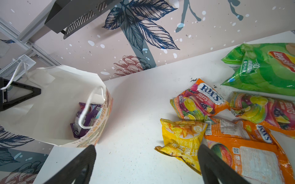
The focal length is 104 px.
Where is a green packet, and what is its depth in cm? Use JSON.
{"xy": [261, 70], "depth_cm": 25.5}
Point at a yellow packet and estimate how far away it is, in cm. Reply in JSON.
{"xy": [181, 136], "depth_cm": 28.6}
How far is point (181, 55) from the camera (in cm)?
52.6
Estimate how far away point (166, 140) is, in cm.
31.6
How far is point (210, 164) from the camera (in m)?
0.077
